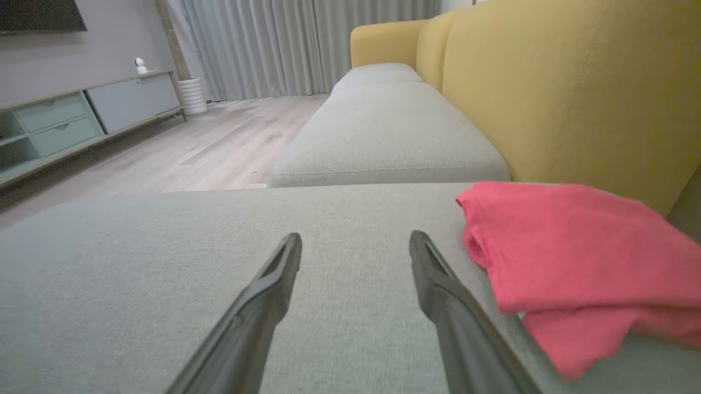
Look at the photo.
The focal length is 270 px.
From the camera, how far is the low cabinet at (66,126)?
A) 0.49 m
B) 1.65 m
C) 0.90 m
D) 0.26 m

B) 1.65 m

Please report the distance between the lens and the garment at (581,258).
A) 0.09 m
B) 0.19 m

B) 0.19 m

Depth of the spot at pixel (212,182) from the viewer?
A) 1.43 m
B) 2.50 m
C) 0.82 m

A) 1.43 m

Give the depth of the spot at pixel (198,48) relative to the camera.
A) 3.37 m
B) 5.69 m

A) 3.37 m

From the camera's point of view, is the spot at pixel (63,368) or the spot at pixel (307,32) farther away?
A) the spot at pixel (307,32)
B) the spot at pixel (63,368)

A) the spot at pixel (307,32)

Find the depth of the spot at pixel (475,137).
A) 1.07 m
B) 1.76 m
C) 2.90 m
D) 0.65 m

D) 0.65 m

